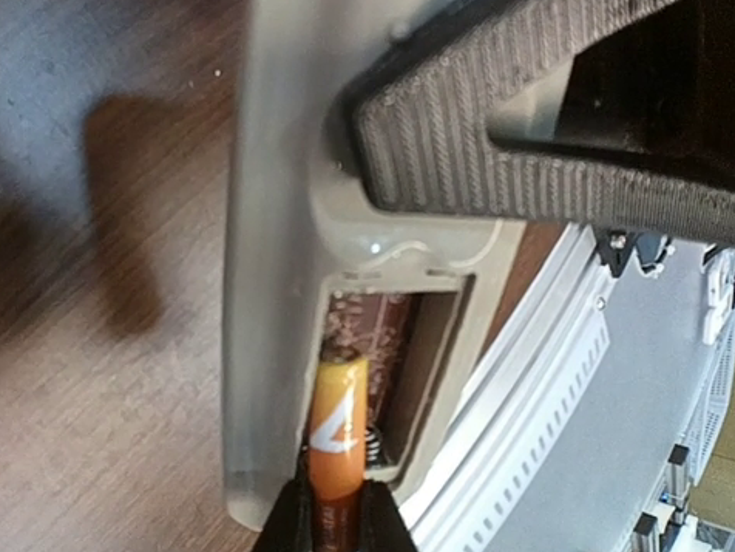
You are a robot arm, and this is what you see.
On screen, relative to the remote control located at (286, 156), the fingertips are lower.
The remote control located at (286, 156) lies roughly 6.9cm from the fingertips.
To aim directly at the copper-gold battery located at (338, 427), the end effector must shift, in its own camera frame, up.
